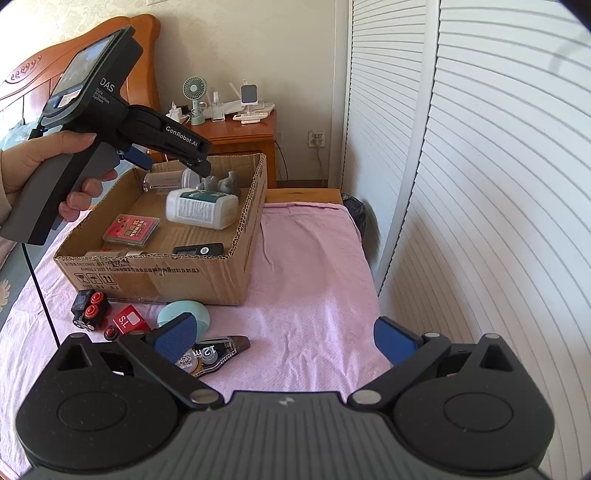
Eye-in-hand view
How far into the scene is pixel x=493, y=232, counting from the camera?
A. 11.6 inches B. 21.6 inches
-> A.
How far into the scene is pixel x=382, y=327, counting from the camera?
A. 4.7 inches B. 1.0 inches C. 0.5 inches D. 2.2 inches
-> A.
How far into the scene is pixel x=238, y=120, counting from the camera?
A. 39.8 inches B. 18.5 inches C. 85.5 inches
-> A.
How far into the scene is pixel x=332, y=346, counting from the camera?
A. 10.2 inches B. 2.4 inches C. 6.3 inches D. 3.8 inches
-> A.
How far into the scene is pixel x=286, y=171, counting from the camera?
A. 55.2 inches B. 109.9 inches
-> A.
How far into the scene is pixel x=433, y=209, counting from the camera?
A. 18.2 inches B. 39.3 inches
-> A.
